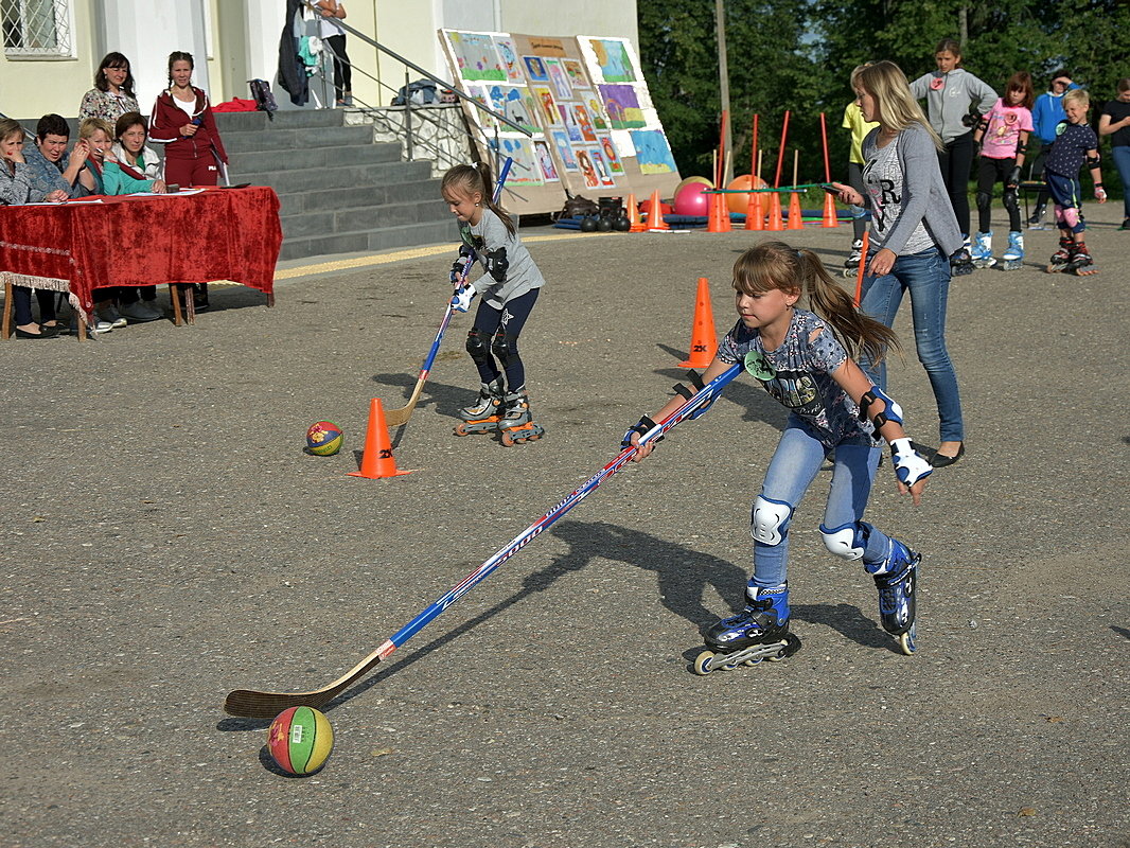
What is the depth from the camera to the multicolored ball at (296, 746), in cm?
409.4
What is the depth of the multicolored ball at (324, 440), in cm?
784.0
